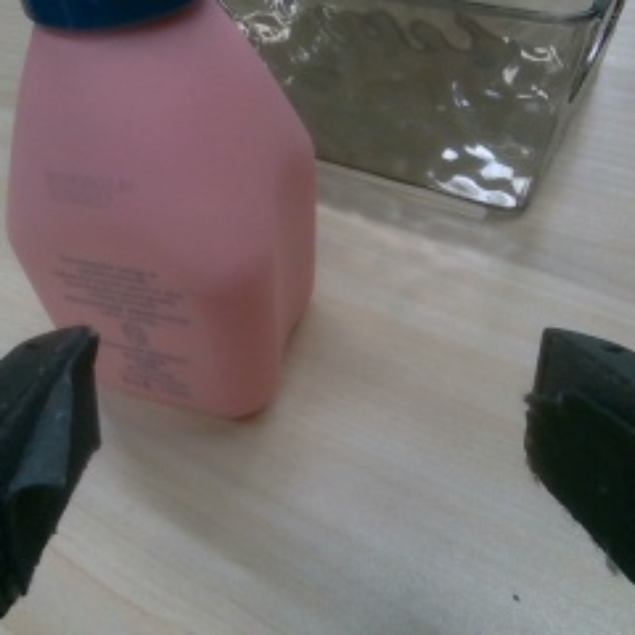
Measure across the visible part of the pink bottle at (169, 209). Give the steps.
True size: about 7.7 cm
Edge pixels: (9, 209), (313, 209)
Apparent size = 313 - 9 = 304 px
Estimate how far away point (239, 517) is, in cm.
15.8
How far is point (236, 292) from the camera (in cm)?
13.2
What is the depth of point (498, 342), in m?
0.188
